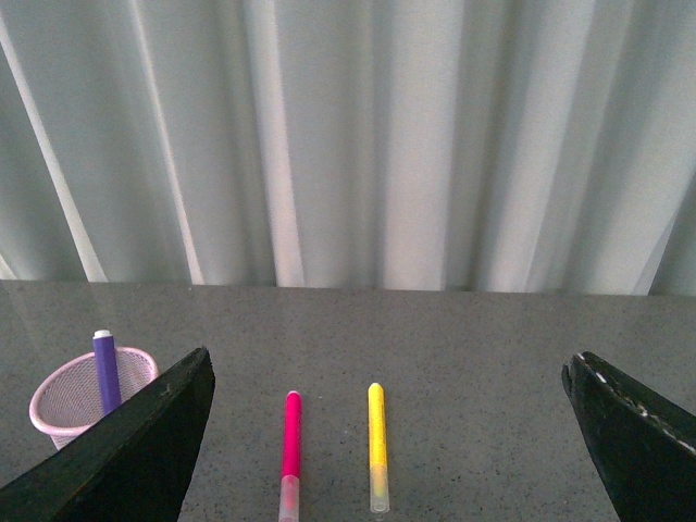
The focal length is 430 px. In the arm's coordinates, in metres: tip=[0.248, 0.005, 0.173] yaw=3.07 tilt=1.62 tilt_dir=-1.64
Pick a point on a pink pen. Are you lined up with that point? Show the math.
Pink pen: pixel (294, 401)
Where the gripper would land if it went straight down: below the image
Error right in the image ≈ -0.074 m
Error up in the image ≈ 0.256 m
Image right, in the arm's axes = (cos(yaw), sin(yaw)) = (cos(3.07), sin(3.07)) = (-0.997, 0.072)
Image up, in the arm's axes = (-sin(yaw), cos(yaw)) = (-0.072, -0.997)
Move = error right × image right + error up × image up = -0.074 × (-0.997, 0.072) + 0.256 × (-0.072, -0.997) = (0.055, -0.261) m
Goal = tip + move = (0.248, 0.005) + (0.055, -0.261) = (0.303, -0.256) m
Length of the move = √(0.055² + (-0.261)²) = 0.267 m
Lined up (within 0.02 m)? 0.267 ≥ 0.02, so no
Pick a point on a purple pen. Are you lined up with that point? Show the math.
Purple pen: pixel (104, 352)
Where the gripper would land if it went straight down: below the image
Error right in the image ≈ -0.205 m
Error up in the image ≈ 0.190 m
Image right, in the arm's axes = (cos(yaw), sin(yaw)) = (cos(3.07), sin(3.07)) = (-0.997, 0.072)
Image up, in the arm's axes = (-sin(yaw), cos(yaw)) = (-0.072, -0.997)
Move = error right × image right + error up × image up = -0.205 × (-0.997, 0.072) + 0.190 × (-0.072, -0.997) = (0.191, -0.204) m
Goal = tip + move = (0.248, 0.005) + (0.191, -0.204) = (0.439, -0.199) m
Length of the move = √(0.191² + (-0.204)²) = 0.279 m
Lined up (within 0.02 m)? 0.279 ≥ 0.02, so no
